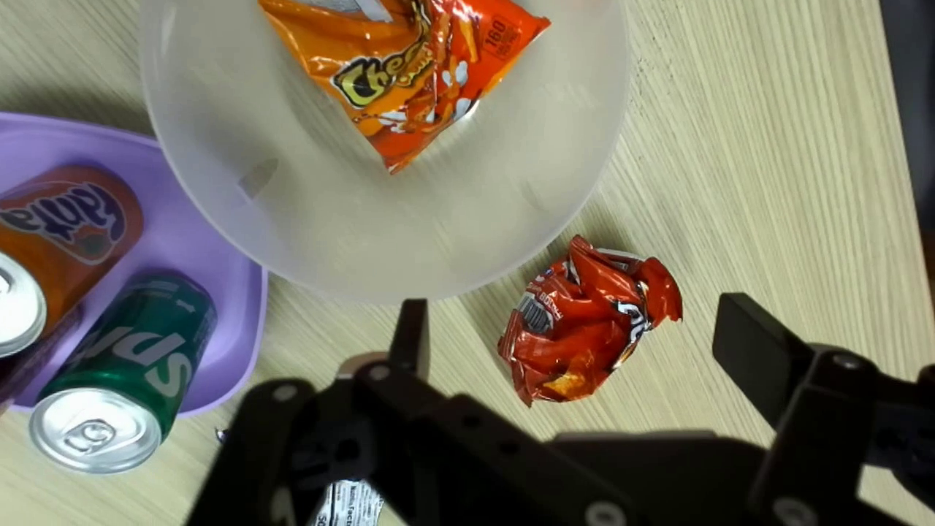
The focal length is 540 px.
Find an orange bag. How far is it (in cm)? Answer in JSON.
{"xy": [412, 83], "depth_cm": 25.5}
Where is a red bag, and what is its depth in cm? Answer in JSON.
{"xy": [584, 332], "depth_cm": 33.7}
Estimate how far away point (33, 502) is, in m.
0.389
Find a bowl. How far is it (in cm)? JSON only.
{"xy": [336, 231], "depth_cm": 28.6}
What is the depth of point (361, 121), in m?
0.267
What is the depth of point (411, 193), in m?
0.319
